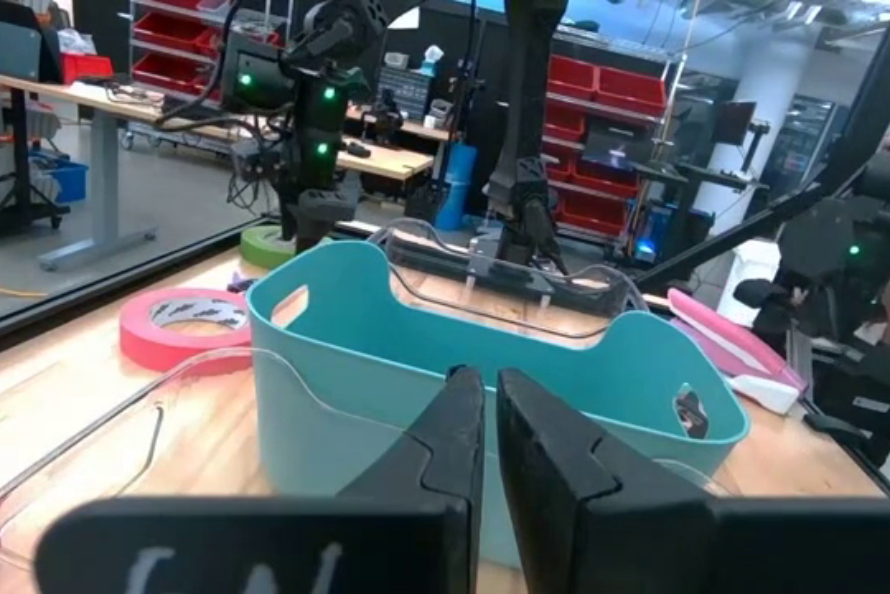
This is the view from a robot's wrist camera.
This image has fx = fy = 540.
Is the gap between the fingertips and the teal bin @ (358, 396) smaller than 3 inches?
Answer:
No.
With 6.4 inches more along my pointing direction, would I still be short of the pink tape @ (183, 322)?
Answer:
Yes.
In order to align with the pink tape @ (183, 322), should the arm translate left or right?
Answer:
left
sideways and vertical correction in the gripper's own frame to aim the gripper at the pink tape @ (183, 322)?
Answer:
Left by 9.4 inches and down by 4.7 inches.
